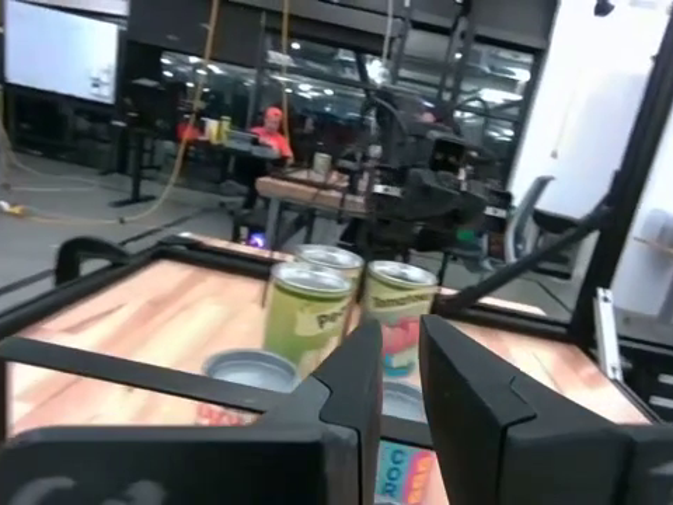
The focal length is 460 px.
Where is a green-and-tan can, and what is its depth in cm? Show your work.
Location: (310, 288)
Endpoints: (266, 311), (342, 327)
Size in the image = √((342 − 266)² + (327 − 311)²) = 78 px
True size ≈ 6.1 cm
Distance = focal length × true size / size in the image = 460 × 6.1 / 78 = 36.0 cm
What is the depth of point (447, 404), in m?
0.082
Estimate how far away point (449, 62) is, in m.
4.764
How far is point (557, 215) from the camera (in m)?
4.686
